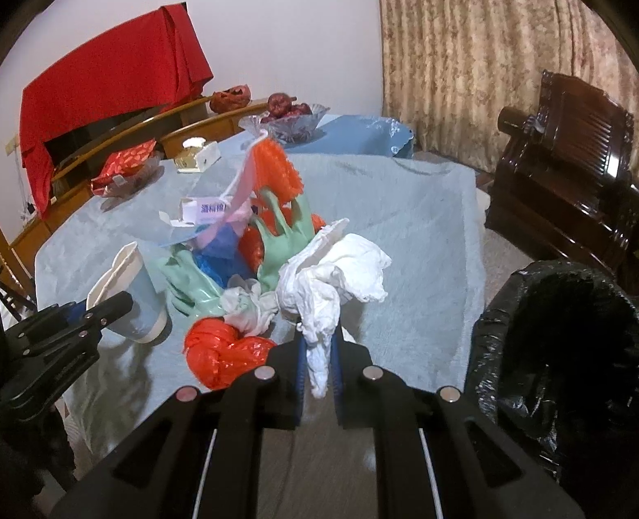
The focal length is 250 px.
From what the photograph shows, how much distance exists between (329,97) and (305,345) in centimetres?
221.6

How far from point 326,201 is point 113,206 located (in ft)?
2.07

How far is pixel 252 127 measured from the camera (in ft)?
1.98

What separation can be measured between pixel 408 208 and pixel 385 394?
29.6cm

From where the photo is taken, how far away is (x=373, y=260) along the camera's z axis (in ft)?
0.50

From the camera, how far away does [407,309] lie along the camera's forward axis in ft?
0.68

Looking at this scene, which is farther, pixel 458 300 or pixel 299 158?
pixel 299 158

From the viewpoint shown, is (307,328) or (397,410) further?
(307,328)

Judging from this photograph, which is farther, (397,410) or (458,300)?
(458,300)

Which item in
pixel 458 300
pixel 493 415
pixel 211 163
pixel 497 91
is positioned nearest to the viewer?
pixel 493 415

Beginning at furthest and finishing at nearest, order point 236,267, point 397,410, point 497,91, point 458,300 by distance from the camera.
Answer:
point 497,91, point 236,267, point 458,300, point 397,410

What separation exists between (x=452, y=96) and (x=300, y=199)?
6.829 ft

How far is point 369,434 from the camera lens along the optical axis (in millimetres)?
134

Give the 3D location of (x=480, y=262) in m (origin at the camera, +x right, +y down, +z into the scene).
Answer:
(0.160, 0.002, 0.212)

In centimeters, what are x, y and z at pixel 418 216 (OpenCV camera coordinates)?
(12.8, -5.6, 30.4)

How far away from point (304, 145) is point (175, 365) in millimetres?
601

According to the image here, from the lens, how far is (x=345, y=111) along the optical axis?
6.440 ft

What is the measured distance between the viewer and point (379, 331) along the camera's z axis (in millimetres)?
195

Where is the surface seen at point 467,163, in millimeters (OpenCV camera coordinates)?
(1235, -804, 1725)

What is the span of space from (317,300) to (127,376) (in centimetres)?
21.5

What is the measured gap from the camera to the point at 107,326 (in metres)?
0.13

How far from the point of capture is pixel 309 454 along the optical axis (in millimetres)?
128

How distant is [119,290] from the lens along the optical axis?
0.506ft
